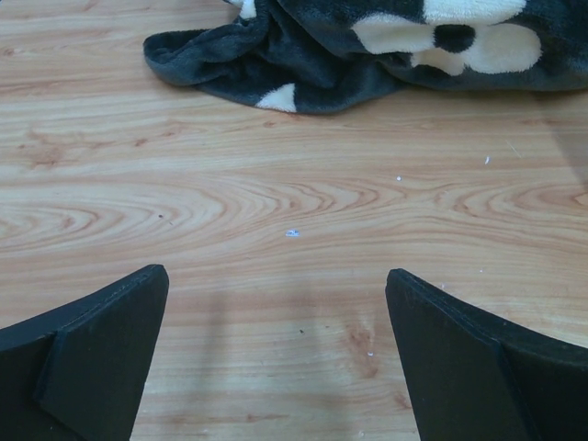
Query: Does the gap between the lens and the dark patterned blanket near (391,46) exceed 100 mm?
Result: Yes
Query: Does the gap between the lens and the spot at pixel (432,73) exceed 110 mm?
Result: Yes
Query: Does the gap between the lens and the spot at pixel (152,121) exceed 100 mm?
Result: Yes
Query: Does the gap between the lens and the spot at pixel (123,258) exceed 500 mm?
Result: No
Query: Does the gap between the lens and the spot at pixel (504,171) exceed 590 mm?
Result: No
